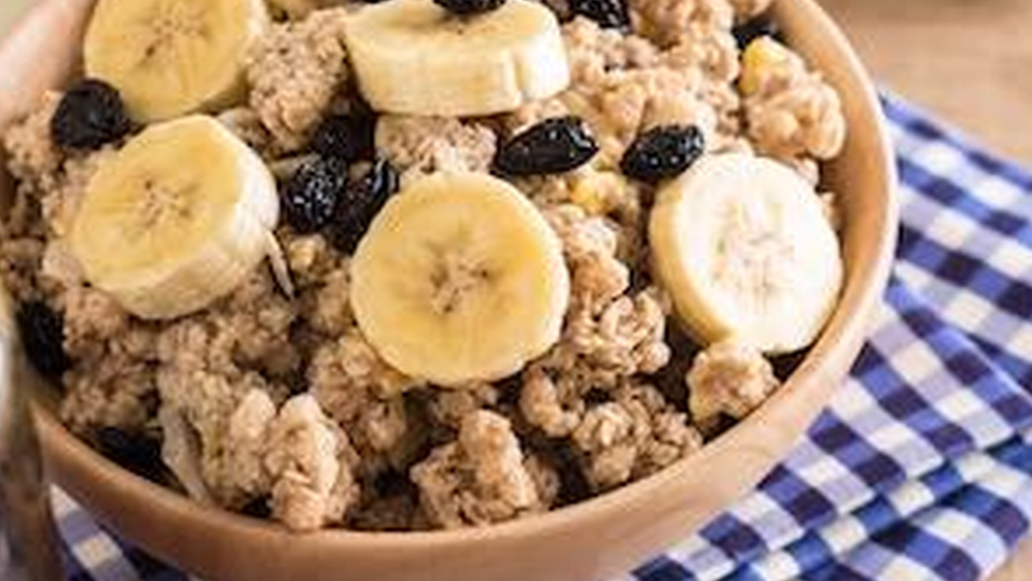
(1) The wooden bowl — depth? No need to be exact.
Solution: 62 cm.
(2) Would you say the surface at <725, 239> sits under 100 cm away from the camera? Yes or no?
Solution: Yes.
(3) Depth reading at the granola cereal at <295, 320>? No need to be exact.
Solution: 64 cm.
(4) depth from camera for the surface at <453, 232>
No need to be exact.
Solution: 63 cm.
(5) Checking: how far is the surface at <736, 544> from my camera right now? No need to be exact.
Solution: 68 cm.
